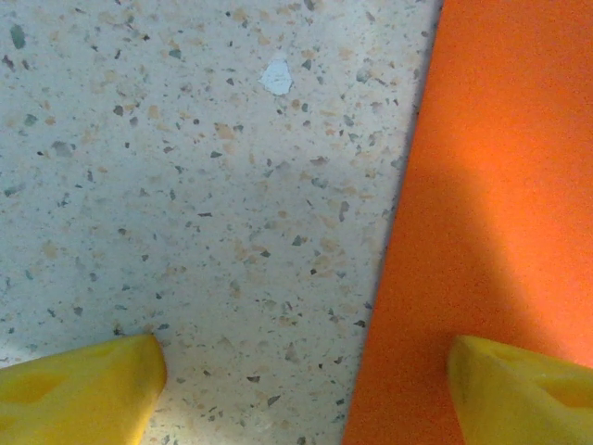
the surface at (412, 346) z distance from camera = 9 cm
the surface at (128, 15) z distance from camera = 9 cm
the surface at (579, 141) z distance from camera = 9 cm
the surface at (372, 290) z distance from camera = 9 cm
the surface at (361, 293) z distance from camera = 9 cm
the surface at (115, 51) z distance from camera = 9 cm
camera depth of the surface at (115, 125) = 9 cm
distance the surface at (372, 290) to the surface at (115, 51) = 9 cm
